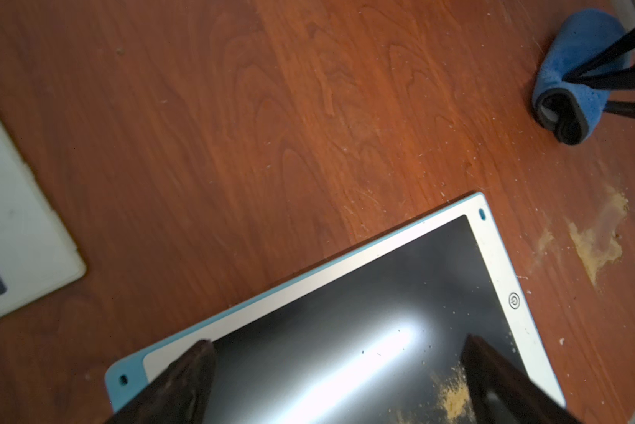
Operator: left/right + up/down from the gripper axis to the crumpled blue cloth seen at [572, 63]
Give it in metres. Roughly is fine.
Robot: To line the gripper up with the crumpled blue cloth seen at [572, 63] in its own frame, it should move 0.25m right and 0.09m up.
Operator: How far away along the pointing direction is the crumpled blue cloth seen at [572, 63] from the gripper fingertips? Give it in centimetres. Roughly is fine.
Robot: The approach depth from the fingertips to the crumpled blue cloth seen at [572, 63] is about 25cm.
